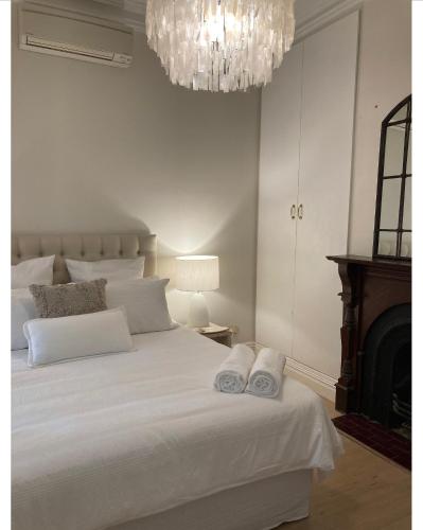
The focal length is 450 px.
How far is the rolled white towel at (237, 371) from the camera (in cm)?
205.9
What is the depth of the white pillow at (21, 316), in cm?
265.2
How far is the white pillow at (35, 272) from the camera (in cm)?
306.2
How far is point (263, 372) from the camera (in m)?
2.033
